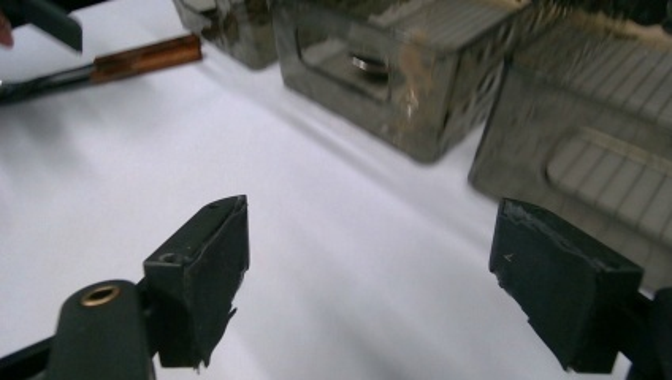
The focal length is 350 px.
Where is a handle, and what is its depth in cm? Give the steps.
Position in the image: (176, 51)
Endpoints: (92, 72), (200, 45)
Span in pixels = √((200 − 92)² + (72 − 45)²) = 111 px
Physical span ≈ 9.8 cm
Distance from the camera = focal length × physical span ÷ span in pixels = 350 × 9.8 ÷ 111 = 30.9 cm
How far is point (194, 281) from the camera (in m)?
0.065
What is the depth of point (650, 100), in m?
0.242
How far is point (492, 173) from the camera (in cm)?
18.3
